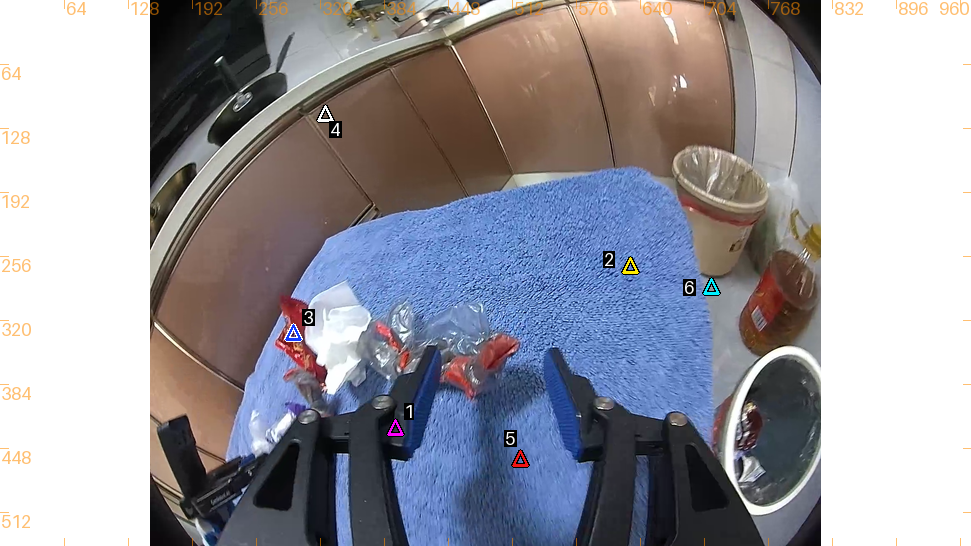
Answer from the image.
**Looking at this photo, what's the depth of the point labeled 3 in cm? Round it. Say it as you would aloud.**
Nineteen centimetres

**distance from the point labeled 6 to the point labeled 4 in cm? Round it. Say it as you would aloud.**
One hundred eight centimetres

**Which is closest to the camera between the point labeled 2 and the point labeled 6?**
The point labeled 2

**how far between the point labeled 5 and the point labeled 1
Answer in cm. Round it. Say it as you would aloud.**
Eight centimetres

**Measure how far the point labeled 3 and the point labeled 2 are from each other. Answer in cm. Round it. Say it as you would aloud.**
Twenty-nine centimetres

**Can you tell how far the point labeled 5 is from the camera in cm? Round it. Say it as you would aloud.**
Twelve centimetres

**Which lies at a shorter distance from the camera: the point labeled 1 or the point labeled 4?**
The point labeled 1

